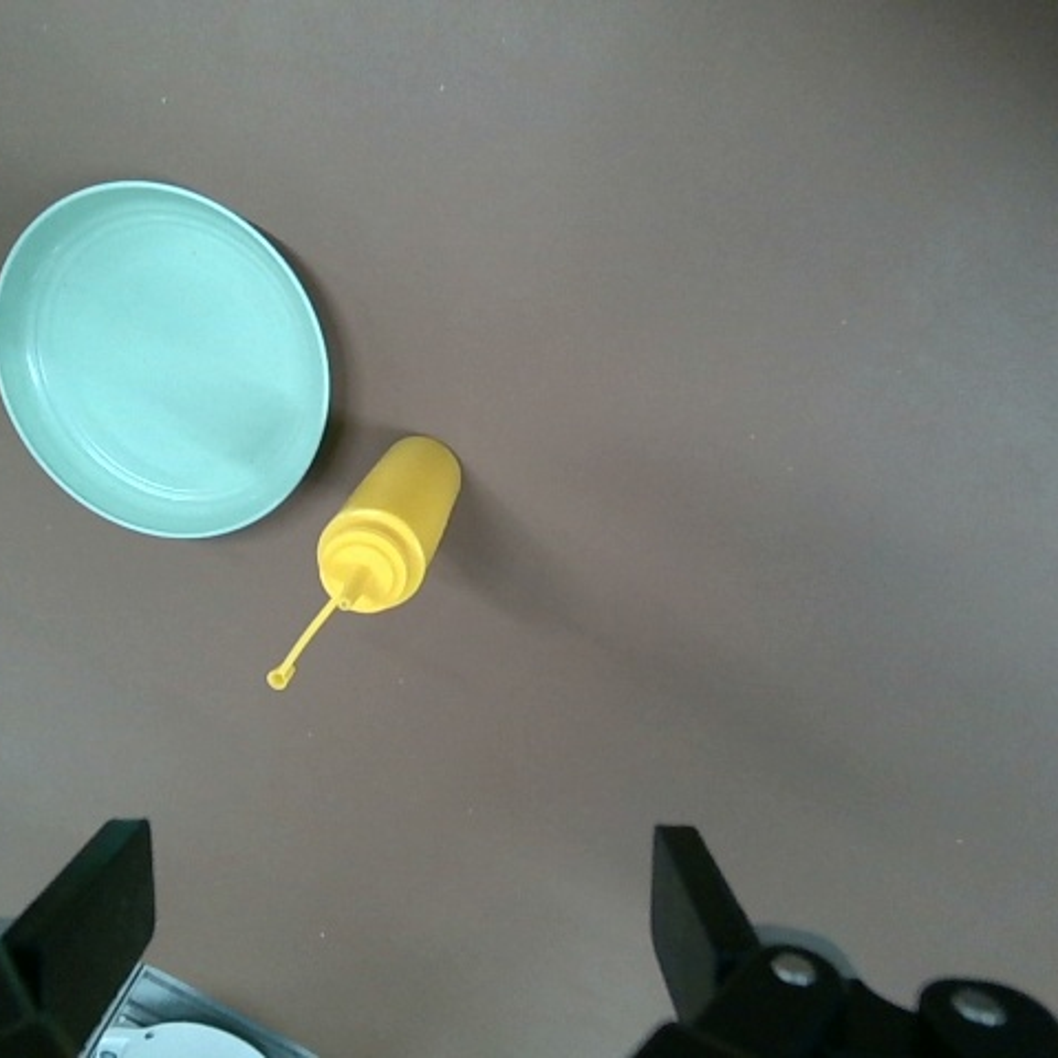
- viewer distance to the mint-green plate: 49.2 centimetres
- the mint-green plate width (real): 19.7 centimetres
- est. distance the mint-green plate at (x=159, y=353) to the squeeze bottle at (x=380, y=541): 21.9 centimetres
